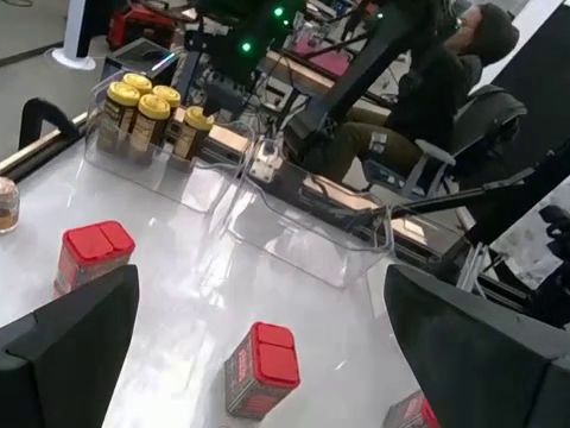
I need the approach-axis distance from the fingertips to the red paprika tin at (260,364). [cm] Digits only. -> 19.6
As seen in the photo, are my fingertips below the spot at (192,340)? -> no
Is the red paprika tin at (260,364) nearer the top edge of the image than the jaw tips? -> no
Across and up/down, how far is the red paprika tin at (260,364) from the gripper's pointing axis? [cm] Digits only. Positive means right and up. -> (1.8, -19.8)
